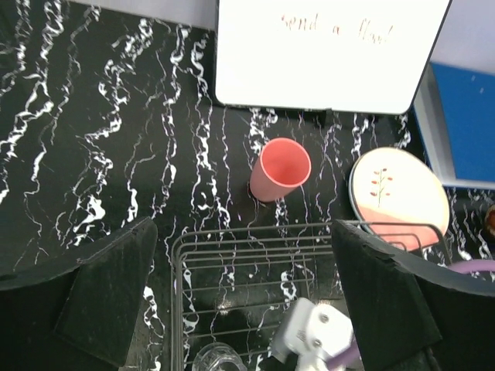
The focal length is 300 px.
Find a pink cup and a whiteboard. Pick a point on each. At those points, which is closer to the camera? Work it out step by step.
Pink cup: at (282, 166), depth ≈ 49.6 cm
Whiteboard: at (354, 56), depth ≈ 55.8 cm
Depths: 49.6 < 55.8
Closer to the camera: pink cup
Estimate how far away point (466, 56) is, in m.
0.733
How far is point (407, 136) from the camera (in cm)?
67.6
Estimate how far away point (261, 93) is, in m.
0.569
